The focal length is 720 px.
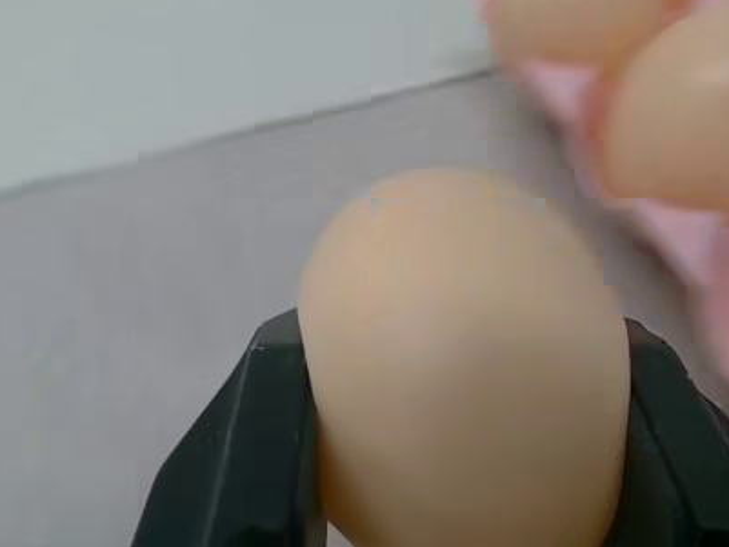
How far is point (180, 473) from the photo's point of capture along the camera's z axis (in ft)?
0.218

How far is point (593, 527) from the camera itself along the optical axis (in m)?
0.072

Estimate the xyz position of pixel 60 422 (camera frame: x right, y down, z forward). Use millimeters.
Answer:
(-64, 32, 150)

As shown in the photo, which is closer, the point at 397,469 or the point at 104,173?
the point at 397,469

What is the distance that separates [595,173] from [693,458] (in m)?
0.099

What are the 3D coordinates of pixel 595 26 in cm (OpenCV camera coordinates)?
(5.1, -5.5, 15.9)

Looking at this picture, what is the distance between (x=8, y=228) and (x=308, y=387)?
0.475ft

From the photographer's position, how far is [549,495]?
68mm

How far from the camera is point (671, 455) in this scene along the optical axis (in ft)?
0.217

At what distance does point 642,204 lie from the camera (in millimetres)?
139

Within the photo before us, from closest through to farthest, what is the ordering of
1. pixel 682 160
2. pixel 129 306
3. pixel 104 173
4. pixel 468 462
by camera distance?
pixel 468 462 < pixel 682 160 < pixel 129 306 < pixel 104 173

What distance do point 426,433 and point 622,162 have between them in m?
0.099

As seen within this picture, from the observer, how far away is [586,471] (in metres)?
0.069

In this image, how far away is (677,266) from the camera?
0.134m

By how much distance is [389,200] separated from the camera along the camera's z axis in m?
0.079

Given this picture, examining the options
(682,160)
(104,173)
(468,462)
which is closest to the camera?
(468,462)

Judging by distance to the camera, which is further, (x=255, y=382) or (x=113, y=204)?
(x=113, y=204)

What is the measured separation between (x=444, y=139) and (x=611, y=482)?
0.132 metres

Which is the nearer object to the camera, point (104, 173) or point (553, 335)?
point (553, 335)

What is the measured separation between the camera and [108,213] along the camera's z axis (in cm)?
18.7

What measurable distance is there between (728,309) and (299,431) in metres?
0.099

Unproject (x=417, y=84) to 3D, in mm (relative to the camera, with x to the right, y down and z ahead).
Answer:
(15, -53, 203)
